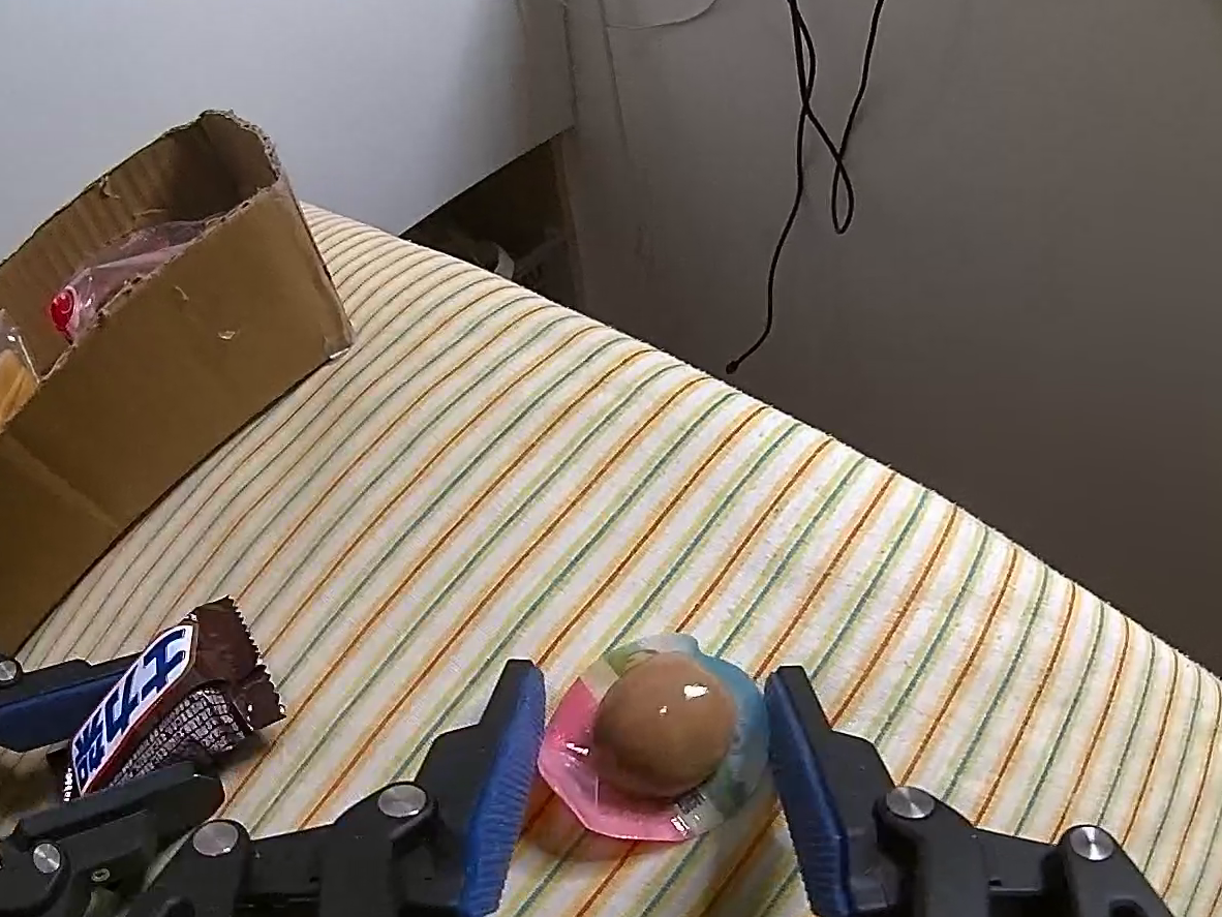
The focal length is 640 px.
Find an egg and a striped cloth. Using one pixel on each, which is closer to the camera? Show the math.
Egg: at (663, 732), depth ≈ 10.7 cm
Striped cloth: at (501, 480), depth ≈ 15.1 cm
Depths: 10.7 < 15.1
Answer: egg
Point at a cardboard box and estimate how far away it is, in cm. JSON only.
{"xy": [220, 331], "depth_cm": 14.0}
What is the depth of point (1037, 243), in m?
0.33
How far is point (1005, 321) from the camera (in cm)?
38.5
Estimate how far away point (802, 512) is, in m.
0.14
